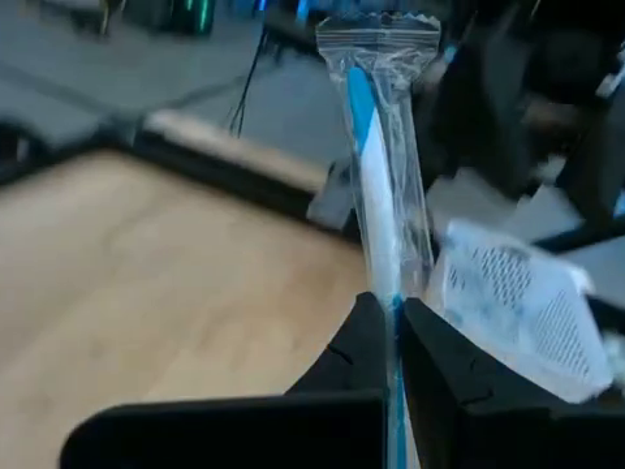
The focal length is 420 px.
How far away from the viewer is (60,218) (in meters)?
0.438

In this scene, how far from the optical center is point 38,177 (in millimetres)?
482

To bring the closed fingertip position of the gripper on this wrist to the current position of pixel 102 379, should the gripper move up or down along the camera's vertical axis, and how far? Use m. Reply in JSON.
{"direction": "down", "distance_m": 0.082}

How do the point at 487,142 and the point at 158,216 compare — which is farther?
the point at 158,216

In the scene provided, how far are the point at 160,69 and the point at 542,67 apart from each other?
3.747 meters

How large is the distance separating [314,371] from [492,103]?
0.478ft

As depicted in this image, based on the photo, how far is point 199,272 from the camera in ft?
1.386

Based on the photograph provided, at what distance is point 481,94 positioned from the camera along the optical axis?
0.579 ft

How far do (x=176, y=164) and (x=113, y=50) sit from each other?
359.0cm

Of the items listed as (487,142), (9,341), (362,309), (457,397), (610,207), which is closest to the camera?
(457,397)

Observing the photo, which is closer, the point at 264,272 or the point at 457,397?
the point at 457,397

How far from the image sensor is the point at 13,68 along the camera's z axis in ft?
9.113

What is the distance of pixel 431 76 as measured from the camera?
203 millimetres

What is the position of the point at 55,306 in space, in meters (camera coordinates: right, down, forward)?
(-0.201, 0.057, 0.350)

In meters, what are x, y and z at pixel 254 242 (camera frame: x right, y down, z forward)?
(-0.064, 0.010, 0.485)

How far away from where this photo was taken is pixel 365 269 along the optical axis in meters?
0.498

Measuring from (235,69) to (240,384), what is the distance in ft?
13.473

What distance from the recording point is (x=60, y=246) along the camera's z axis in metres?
0.405

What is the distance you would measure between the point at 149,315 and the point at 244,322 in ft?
0.256

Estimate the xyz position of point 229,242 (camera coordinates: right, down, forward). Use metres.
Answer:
(-0.089, 0.009, 0.474)

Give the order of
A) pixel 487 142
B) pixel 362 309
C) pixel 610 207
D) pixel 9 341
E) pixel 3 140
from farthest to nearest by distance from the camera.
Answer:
pixel 3 140, pixel 9 341, pixel 487 142, pixel 610 207, pixel 362 309

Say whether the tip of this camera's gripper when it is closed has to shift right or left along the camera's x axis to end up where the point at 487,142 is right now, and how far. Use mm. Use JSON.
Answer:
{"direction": "right", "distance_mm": 53}

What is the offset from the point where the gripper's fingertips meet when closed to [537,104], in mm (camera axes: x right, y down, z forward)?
(89, -84, 89)

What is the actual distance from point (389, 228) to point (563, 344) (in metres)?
0.377

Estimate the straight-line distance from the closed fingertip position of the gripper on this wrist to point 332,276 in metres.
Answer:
0.361

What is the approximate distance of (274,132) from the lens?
2912 millimetres

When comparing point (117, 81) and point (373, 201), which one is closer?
point (373, 201)
